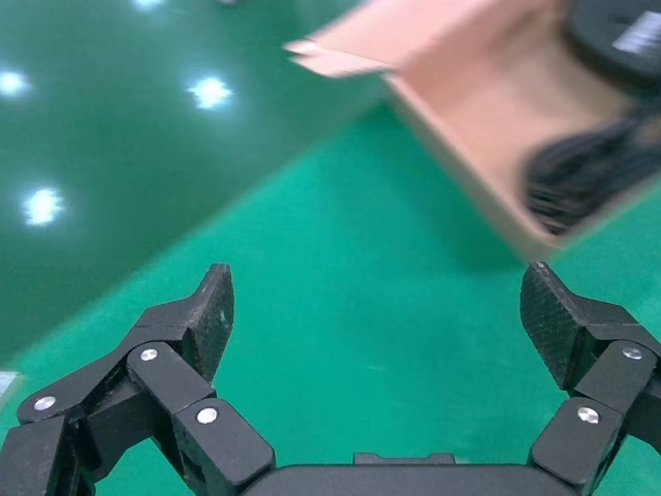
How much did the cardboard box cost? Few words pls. Can't tell from the photo.
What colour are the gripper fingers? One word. Black
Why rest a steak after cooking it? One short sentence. Resting helps the meat hold onto its juices when it's cut.
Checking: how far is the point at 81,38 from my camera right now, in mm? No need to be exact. 517 millimetres.
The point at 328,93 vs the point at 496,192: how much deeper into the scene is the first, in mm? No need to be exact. 111 millimetres.
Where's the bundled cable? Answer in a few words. In the open cardboard box.
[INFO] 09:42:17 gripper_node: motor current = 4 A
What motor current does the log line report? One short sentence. The log reports a motor current of 4 A.
